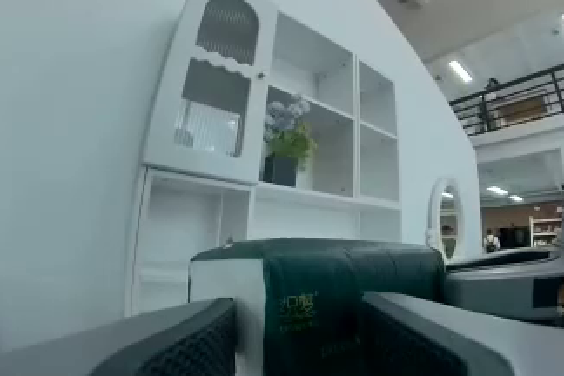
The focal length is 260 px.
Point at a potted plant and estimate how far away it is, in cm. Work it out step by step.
Location: (288, 138)
Edges: (288, 185), (291, 102)
Size in pixels = √((291 − 288)² + (185 − 102)²) = 83 px
Real size ≈ 26.6 cm
Depth = focal length × real size / size in pixels = 260 × 26.6 / 83 = 83.3 cm
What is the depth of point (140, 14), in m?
0.796
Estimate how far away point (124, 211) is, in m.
0.711
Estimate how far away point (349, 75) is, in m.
1.047
